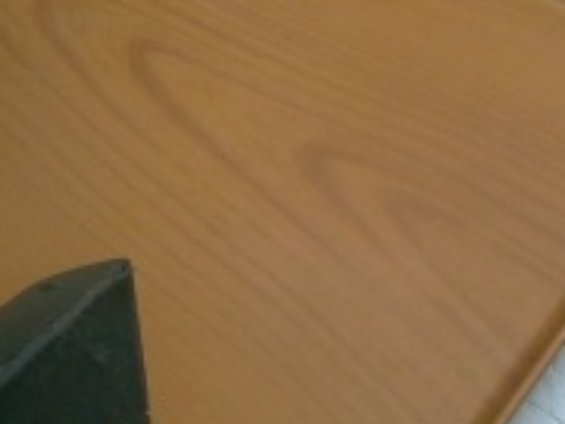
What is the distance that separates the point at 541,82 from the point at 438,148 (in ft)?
0.16

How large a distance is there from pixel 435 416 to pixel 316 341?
4.2 centimetres

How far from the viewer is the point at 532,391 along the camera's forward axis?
18.1cm

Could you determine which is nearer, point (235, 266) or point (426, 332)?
point (426, 332)

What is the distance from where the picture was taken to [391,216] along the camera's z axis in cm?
22.1

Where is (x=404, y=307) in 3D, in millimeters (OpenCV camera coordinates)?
(37, 29, 202)

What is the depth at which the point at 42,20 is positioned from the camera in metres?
0.32

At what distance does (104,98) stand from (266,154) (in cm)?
7.6

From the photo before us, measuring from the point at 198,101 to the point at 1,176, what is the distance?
0.251 ft

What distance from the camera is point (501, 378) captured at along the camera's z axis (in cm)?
18.2

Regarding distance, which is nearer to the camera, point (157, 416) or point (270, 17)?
point (157, 416)

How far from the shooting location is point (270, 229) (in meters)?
0.23

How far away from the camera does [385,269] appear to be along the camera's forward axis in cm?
21.1

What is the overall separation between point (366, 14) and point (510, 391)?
0.544 ft

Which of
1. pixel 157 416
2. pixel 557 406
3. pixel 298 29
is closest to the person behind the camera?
pixel 557 406

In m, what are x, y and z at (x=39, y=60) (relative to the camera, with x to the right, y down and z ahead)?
(-0.098, -0.062, 0.306)

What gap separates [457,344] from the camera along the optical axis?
0.19m

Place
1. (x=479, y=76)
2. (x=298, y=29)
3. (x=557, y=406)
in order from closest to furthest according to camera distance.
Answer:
(x=557, y=406) < (x=479, y=76) < (x=298, y=29)

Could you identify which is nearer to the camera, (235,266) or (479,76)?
(235,266)

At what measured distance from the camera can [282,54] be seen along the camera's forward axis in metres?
0.28

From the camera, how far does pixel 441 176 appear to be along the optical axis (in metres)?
0.23

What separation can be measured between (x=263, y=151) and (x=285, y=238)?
3.9 centimetres

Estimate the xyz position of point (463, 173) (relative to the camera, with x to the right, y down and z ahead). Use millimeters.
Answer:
(61, -13, 224)
